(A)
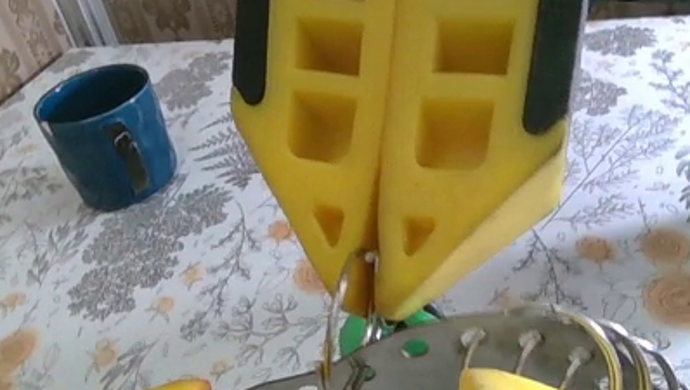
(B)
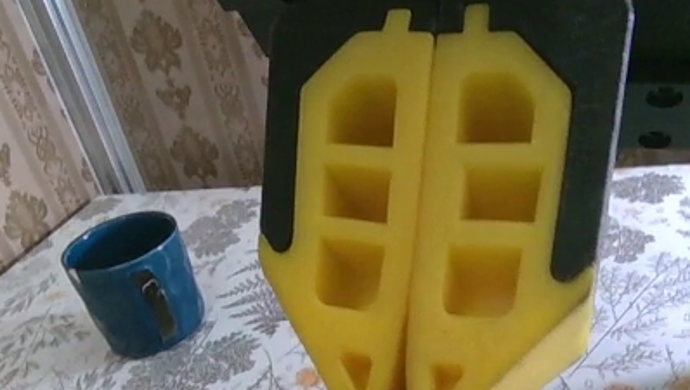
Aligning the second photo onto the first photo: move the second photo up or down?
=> up
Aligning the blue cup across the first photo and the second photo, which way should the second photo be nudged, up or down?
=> up
